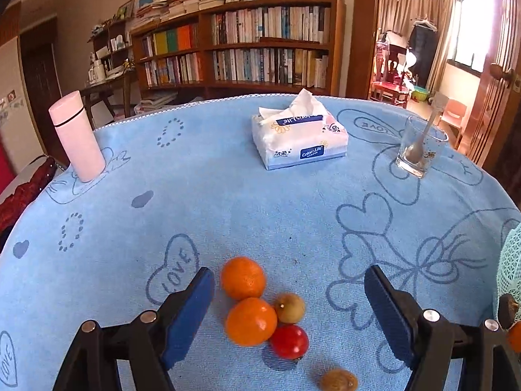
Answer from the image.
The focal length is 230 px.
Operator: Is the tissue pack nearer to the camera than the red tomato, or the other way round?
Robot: Between the red tomato and the tissue pack, the one more in the foreground is the red tomato.
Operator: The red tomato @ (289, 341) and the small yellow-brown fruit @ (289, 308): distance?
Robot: The segment joining the red tomato and the small yellow-brown fruit @ (289, 308) has a length of 2.6 cm.
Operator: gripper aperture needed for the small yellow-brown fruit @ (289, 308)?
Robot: From the image, the width of the small yellow-brown fruit @ (289, 308) is estimated at 2.4 cm.
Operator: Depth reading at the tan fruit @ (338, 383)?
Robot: From the viewpoint of this photo, the tan fruit @ (338, 383) is 12.5 cm away.
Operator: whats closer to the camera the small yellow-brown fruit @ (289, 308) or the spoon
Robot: The small yellow-brown fruit @ (289, 308) and the spoon differ in depth, and the closer of them is the small yellow-brown fruit.
